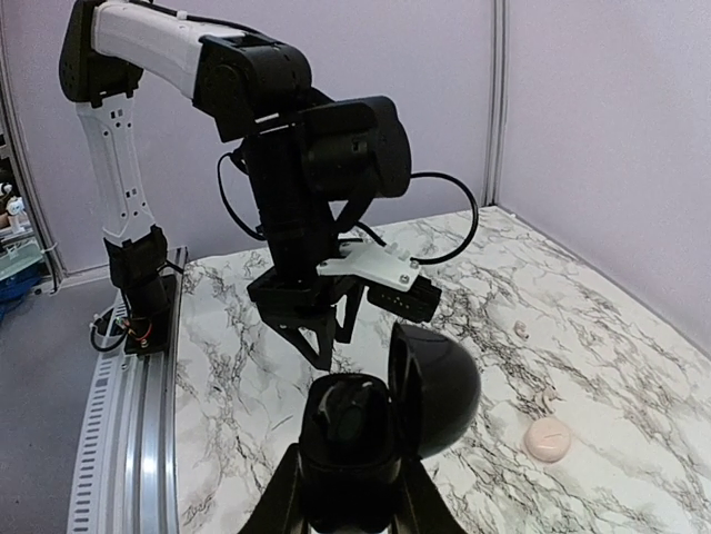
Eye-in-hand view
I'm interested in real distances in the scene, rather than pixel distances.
Measure the straight-line distance from pixel (408,279) to pixel (383,516). Tell me briefly.
Answer:
About 220 mm, straight-line.
what is distance of pixel (590,382) to the camera
Tell me briefly.
Answer:
Roughly 389 mm from the viewpoint.
What's the as-the-crow-flies distance from pixel (74,333) to pixel (590,382)? Tell me briefly.
Answer:
I'd say 758 mm.
